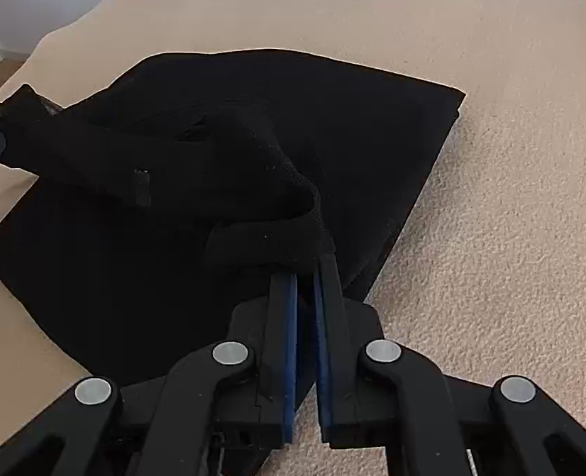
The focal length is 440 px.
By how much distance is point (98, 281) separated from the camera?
21.7 centimetres

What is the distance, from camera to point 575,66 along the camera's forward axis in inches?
9.44

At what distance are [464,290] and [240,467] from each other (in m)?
0.12

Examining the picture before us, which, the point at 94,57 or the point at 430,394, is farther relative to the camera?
the point at 94,57

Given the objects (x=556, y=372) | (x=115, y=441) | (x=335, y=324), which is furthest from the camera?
(x=556, y=372)

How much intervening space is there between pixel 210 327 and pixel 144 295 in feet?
0.14

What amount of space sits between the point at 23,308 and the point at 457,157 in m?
0.27

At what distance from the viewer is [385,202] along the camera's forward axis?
0.20 metres

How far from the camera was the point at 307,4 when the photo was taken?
1.145 ft

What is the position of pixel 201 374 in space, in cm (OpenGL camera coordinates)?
(-1.6, -2.6, -7.7)

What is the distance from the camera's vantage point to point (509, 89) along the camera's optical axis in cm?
24.2

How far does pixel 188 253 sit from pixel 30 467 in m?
0.16

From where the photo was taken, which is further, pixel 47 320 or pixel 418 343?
pixel 47 320

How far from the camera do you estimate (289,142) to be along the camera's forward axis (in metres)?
0.24

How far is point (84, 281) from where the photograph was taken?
21.9 centimetres

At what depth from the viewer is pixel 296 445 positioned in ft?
0.53

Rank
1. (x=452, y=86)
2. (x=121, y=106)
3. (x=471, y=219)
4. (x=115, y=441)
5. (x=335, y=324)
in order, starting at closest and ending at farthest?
(x=115, y=441) < (x=335, y=324) < (x=471, y=219) < (x=452, y=86) < (x=121, y=106)

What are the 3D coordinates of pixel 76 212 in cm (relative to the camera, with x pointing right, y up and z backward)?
(-13.3, 1.1, -24.7)

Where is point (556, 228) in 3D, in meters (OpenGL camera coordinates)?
(0.128, 0.000, -0.187)

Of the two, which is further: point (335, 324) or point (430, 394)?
point (335, 324)

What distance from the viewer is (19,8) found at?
3.283 feet

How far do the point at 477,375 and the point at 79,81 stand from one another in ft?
1.31

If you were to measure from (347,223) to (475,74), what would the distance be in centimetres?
14.7
